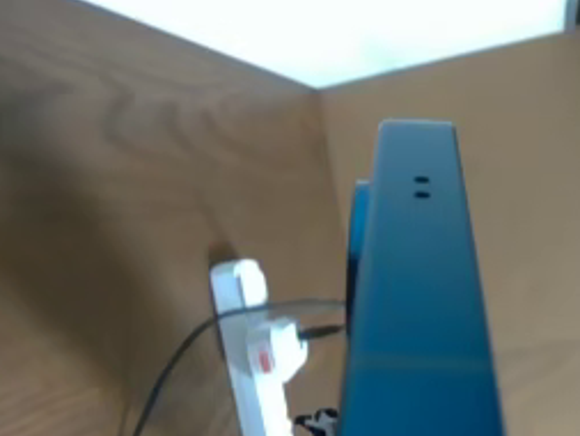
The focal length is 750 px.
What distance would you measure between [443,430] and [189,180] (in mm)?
599

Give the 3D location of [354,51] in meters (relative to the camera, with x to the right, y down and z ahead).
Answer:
(0.076, -0.192, 0.862)

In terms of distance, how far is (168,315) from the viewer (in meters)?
0.589

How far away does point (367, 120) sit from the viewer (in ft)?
3.395

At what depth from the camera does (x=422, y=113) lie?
1002 millimetres

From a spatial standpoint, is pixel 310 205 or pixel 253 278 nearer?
pixel 253 278

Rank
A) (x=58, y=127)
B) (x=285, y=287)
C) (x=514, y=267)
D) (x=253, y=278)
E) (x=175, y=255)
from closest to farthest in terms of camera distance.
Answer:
1. (x=58, y=127)
2. (x=175, y=255)
3. (x=253, y=278)
4. (x=285, y=287)
5. (x=514, y=267)

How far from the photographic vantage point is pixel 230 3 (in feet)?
2.003

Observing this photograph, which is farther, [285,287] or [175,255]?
[285,287]

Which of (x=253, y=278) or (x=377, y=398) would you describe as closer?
(x=377, y=398)

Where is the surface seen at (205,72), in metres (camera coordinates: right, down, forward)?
(-0.079, -0.140, 0.735)

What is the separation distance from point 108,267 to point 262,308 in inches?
6.90

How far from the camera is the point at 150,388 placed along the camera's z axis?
548 mm

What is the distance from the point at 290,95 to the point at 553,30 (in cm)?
34.6

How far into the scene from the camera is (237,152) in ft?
2.526

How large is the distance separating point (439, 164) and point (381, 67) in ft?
2.913

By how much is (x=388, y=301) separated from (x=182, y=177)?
0.568 meters

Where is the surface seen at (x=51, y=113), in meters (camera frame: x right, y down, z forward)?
(-0.150, -0.067, 0.503)

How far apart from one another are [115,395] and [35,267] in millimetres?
106

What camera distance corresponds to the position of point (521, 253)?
37.96 inches

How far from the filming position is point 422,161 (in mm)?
123

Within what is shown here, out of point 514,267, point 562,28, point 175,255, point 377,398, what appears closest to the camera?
point 377,398

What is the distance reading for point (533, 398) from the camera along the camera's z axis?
3.180ft
